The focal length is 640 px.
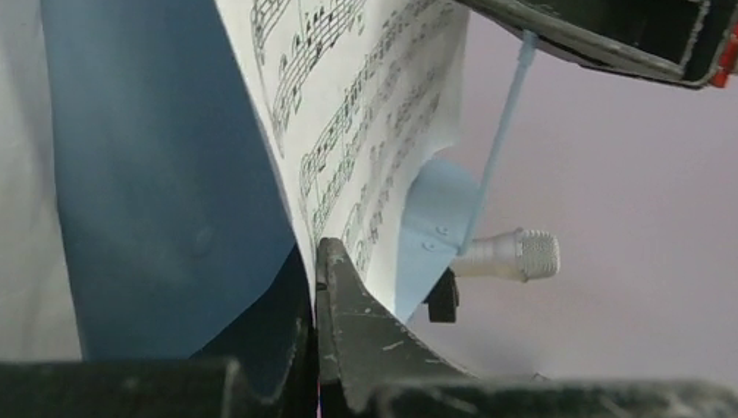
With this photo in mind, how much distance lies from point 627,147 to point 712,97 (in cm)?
9.3

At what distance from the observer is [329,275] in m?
0.119

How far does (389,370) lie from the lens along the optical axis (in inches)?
3.04

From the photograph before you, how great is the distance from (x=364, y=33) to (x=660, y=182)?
0.636 meters

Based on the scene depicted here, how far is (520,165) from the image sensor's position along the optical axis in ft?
2.436

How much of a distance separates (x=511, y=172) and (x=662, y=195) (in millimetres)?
161

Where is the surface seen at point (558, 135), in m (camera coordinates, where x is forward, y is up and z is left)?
(0.710, 0.081, -0.206)

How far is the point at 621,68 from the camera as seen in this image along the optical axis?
20.0 cm

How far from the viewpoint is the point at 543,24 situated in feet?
0.593

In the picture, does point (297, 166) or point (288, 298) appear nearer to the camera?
point (288, 298)

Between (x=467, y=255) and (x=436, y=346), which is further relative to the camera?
(x=436, y=346)

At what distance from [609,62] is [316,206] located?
0.109 meters

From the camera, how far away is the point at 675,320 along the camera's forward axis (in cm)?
79.9

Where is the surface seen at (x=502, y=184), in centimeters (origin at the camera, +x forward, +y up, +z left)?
(76.2, 3.0, -15.5)

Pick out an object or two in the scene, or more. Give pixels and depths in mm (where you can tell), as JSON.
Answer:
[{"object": "music rack", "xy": [126, 113]}, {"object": "silver microphone", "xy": [508, 255], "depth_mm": 586}]

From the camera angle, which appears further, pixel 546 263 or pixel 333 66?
pixel 546 263

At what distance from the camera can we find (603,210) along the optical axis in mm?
746

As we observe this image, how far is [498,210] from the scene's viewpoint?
0.785 m
